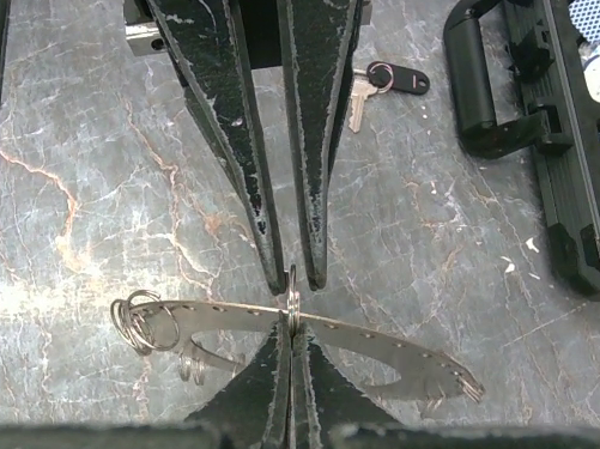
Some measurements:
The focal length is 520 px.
If an object at the centre and the dark key at x=394, y=78 were listed from left to right, would the dark key at x=394, y=78 be listed before or after the centre object? -> after
Someone directly behind the camera, looking where it looks, wants to face the black case at x=563, y=120. Should they turn left or right? -> right
Would you be wrong to say the black case at x=563, y=120 is in neither the centre nor the right of the picture? -> yes
Say someone nudges the dark key at x=394, y=78 straight toward the middle of the picture. Would it slide right or left? -> left
